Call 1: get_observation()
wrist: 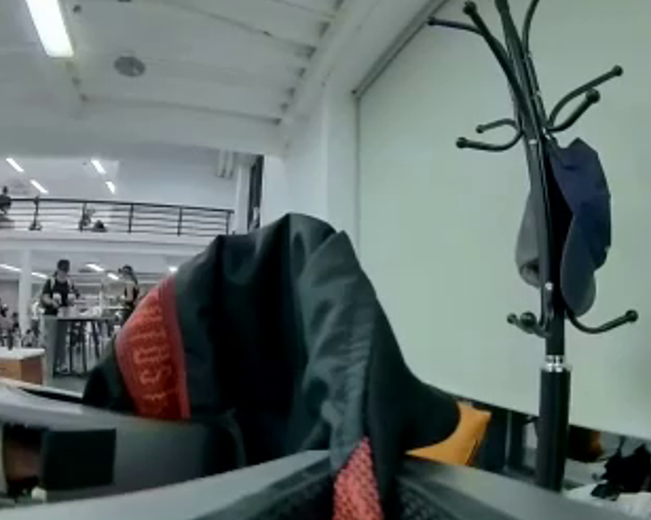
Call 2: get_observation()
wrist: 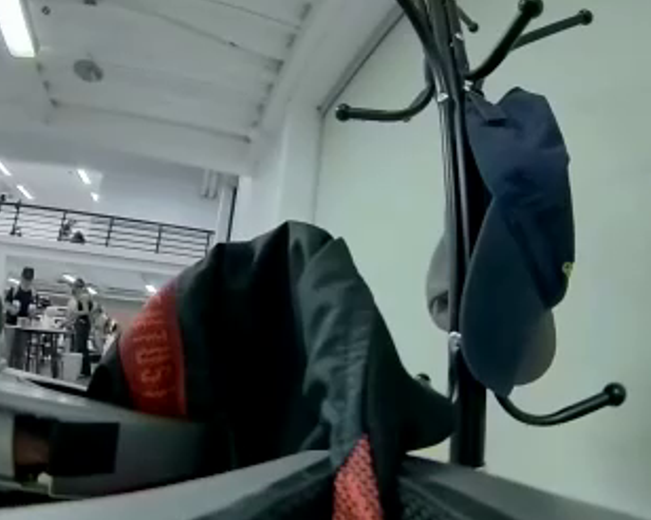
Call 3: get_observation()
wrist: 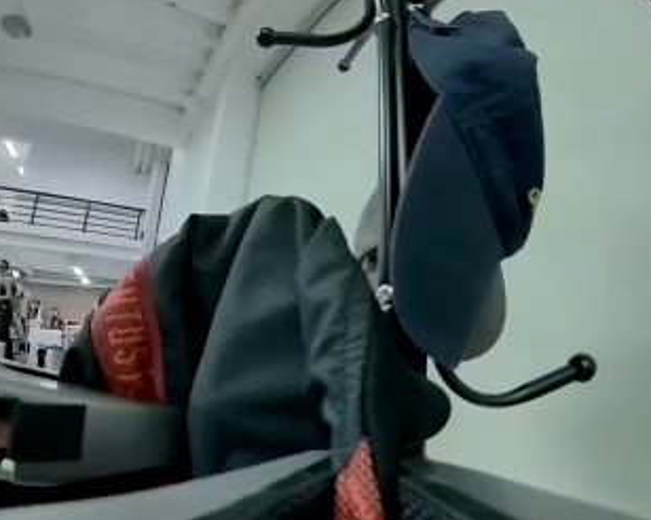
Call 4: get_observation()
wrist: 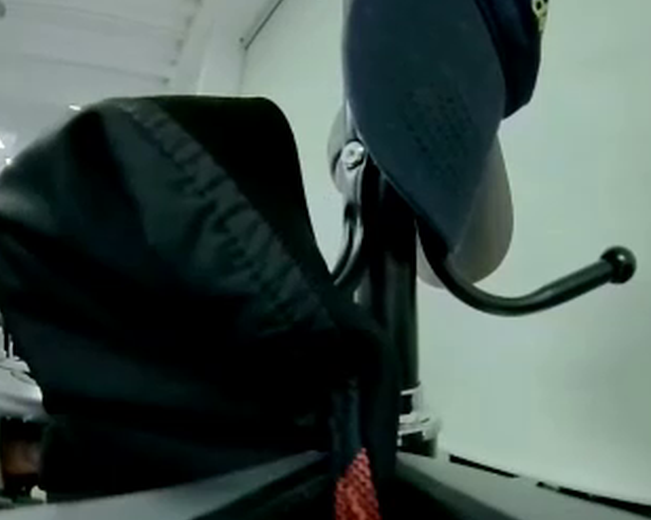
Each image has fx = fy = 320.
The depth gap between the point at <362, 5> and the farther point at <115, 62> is 2.06 metres.
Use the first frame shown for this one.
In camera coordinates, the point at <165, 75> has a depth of 2.30 metres.
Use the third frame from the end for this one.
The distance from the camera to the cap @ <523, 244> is 0.19 metres.
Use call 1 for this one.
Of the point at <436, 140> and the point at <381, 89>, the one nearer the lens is the point at <436, 140>.
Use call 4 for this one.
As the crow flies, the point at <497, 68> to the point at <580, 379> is 0.43 metres.
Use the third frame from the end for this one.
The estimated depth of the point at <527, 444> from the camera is 0.48 metres.
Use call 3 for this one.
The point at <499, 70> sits 0.14 metres from the camera.
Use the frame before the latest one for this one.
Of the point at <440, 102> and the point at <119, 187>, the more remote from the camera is the point at <119, 187>.
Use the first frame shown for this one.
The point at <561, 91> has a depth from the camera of 0.76 metres.
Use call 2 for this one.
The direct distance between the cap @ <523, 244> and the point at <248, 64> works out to 2.44 metres.
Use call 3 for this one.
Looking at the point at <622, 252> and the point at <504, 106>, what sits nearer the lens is the point at <504, 106>.
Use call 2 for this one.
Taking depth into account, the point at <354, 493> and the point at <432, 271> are 0.32 metres apart.
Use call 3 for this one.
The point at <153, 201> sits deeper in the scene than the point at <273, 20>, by 4.38 metres.
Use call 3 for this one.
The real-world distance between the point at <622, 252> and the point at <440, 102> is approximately 0.43 metres.
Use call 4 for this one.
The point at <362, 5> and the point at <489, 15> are 0.05 metres apart.
